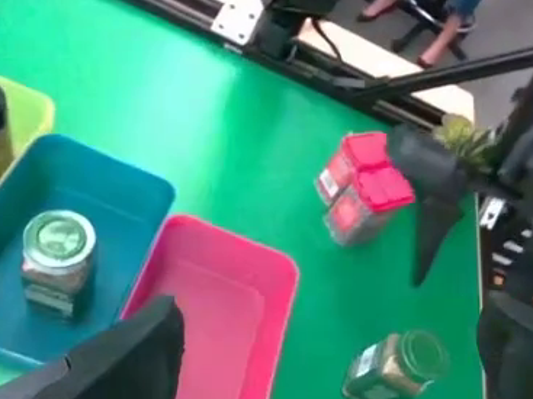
Which half of the photo, right or left, would you crop off to get rid of the dark-lidded jar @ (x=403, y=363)? right
Would rotating the camera to the right push the dark-lidded jar further from the centre of view? no
